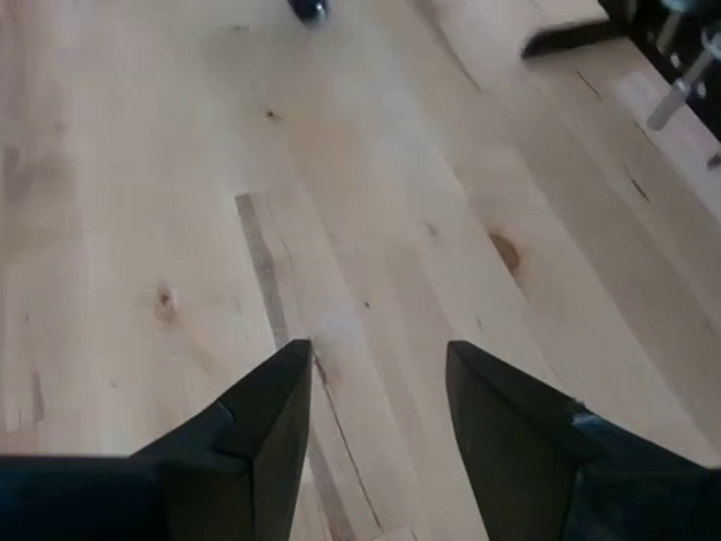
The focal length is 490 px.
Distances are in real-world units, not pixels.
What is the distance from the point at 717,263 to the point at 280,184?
0.252m

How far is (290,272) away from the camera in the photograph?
10.46 inches

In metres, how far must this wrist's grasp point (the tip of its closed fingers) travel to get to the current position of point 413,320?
0.148

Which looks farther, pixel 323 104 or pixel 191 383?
pixel 323 104

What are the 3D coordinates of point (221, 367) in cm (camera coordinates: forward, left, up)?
(24.0, 7.0, -4.8)

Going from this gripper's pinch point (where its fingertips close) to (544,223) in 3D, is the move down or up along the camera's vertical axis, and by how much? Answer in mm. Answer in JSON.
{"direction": "up", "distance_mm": 46}

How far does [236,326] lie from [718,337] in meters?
0.248

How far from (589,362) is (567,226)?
8.1 cm

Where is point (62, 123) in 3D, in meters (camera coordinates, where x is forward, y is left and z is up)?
(0.313, 0.199, 0.098)

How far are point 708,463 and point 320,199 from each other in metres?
0.232

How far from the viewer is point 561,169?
1.006 ft

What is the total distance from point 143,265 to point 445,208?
17.6 centimetres

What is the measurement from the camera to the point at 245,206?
28.6 centimetres

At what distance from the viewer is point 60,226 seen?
27.5 centimetres

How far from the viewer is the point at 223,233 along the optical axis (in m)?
0.276

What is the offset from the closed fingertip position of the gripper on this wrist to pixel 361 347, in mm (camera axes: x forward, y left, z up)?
(137, 5, -20)

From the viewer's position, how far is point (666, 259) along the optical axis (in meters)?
0.278

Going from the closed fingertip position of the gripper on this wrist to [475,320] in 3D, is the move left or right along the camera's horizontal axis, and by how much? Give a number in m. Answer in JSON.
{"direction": "right", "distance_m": 0.055}

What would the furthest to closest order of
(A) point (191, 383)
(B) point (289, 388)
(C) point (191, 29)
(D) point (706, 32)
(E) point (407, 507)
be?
1. (C) point (191, 29)
2. (D) point (706, 32)
3. (A) point (191, 383)
4. (E) point (407, 507)
5. (B) point (289, 388)

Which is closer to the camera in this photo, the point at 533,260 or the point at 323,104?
the point at 533,260

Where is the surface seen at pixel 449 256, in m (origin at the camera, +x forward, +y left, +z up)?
(0.274, -0.049, 0.008)

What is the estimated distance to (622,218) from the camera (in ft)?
0.952

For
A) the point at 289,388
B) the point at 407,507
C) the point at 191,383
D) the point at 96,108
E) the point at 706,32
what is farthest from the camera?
the point at 96,108

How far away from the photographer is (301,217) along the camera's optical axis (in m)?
0.283

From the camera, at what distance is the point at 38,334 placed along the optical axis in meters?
0.244

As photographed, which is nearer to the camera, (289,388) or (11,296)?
(289,388)

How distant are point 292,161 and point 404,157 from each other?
71 mm
